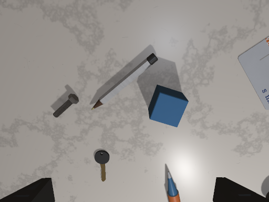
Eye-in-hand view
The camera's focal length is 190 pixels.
Input: Is the key seen at (102, 161) in excess of 20 centimeters from the lens? Return a boolean.
Output: True
Input: Distance of the bolt seen at (66, 104) from the lens (centimeters)?
Output: Depth: 24.6 centimeters.
Input: Report the point-to-point distance between the pencil seen at (126, 80) and the bolt seen at (66, 104). Give it in centimeters.
Output: It's about 8.4 centimeters.
Input: Pixel (178, 139) or the pencil seen at (126, 80), which one's closer?
Output: The pencil seen at (126, 80), I think.
Input: i need the depth for the cube seen at (167, 106)
Give it in centimeters.
Output: The camera is 21.8 centimeters from the cube seen at (167, 106).
Input: Can you tell if pixel (182, 167) is more than 50 centimeters away from the camera? Return a boolean.
Output: False
Input: Quick one: depth of pixel (178, 76) (centimeters)?
Output: Roughly 24.1 centimeters.
